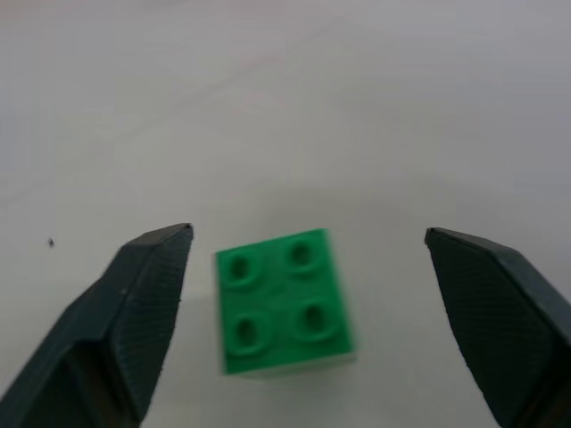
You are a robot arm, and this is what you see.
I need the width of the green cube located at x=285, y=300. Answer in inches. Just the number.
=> 1.3
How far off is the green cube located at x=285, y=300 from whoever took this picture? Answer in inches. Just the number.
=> 3.7
